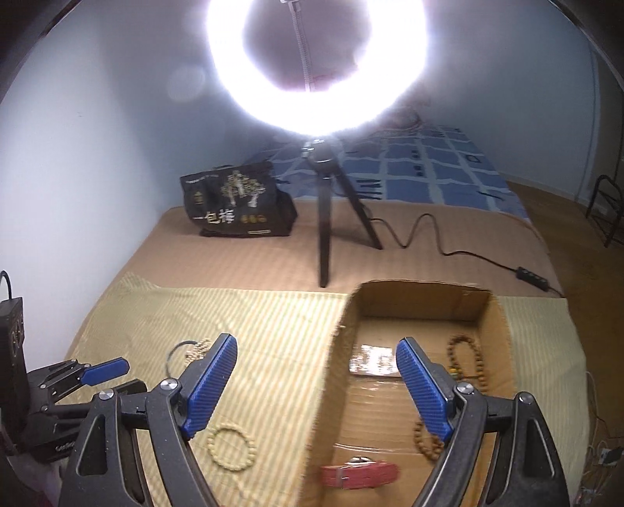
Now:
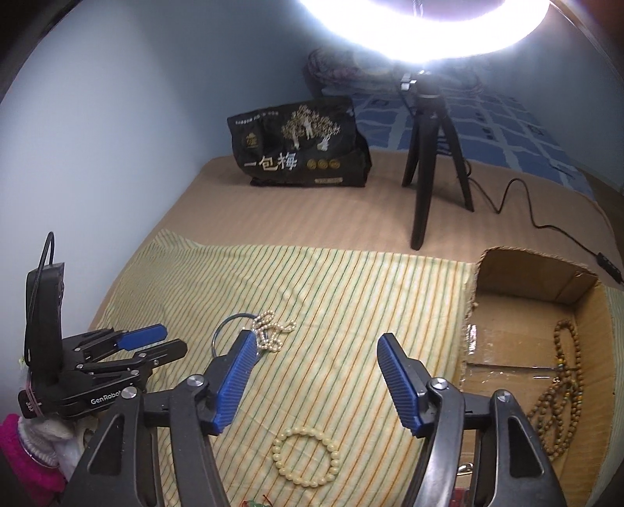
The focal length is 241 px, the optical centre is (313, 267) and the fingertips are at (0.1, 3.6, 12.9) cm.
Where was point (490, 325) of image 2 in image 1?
[376, 343]
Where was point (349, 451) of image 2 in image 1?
[262, 442]
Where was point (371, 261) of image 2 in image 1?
[283, 298]
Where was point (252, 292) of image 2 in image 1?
[195, 324]
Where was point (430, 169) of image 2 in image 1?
[327, 221]
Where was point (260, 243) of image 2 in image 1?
[203, 285]
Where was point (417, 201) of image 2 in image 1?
[319, 247]
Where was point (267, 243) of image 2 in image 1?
[208, 286]
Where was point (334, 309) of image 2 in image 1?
[252, 336]
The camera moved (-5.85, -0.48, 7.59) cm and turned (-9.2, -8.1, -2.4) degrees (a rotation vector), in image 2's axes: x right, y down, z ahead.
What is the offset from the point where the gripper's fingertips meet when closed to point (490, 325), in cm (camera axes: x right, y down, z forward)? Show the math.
Same point in image 1: (376, 343)
Lens distortion: too large to triangulate
Depth by eye: about 16.8 cm
Right of the camera: about 15.7 cm
Down from the camera: about 5.1 cm
Offset = (right, down, depth) - fingertips = (15.7, 5.1, 16.8) - (0.1, 3.6, 12.9) = (15.6, 1.5, 3.9) cm
Between the fingers? no
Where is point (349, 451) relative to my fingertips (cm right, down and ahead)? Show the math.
Same point in image 1: (262, 442)
Lens distortion: large, but it has little effect on this depth
Corrected for the turn = (262, 442) rotated by (9.2, 8.1, 2.4) degrees = (294, 385)
Parallax in y = 385 - 451 = -66 px
Pixels from centre = 385 - 267 = 118 px
Depth = (focal length * move down - pixels from centre * move ahead) / parallax = (241 * (-0.48) - 118 * 7.59) / (-66) = (-115.68 - 895.62) / (-66) = -1011.3 / (-66) = 15.3 cm
Right of the camera: about 2.9 cm
Down from the camera: about 15.1 cm
Offset = (right, down, depth) - fingertips = (2.9, 15.1, 15.3) - (0.1, 3.6, 12.9) = (2.8, 11.5, 2.4) cm
Between the fingers? no
